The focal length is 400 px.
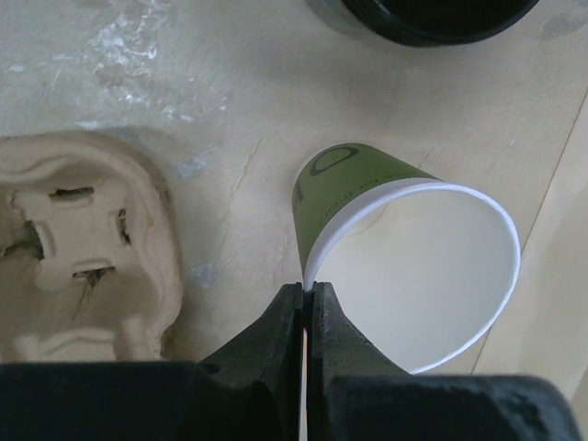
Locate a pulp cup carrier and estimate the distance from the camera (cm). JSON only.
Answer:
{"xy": [53, 247], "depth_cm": 22.2}

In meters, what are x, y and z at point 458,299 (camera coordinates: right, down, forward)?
(0.072, 0.035, 0.166)

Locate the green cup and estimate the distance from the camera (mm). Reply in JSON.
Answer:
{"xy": [412, 266], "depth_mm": 188}

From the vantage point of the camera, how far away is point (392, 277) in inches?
7.51

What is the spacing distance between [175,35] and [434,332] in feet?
0.66

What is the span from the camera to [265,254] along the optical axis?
0.855ft

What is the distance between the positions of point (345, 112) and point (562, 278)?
183mm

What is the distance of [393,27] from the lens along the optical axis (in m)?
0.12

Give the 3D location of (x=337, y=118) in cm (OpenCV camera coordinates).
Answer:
(2.7, -6.2, 23.9)

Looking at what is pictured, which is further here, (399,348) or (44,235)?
(44,235)

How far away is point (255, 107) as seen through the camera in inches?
9.17

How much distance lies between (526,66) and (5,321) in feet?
1.07

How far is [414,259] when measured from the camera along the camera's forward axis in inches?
7.45

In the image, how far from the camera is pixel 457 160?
0.26 meters

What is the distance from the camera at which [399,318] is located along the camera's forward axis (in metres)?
0.18

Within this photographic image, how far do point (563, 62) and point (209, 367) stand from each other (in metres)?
0.29

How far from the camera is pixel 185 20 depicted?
216 millimetres

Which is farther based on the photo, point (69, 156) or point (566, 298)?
point (566, 298)
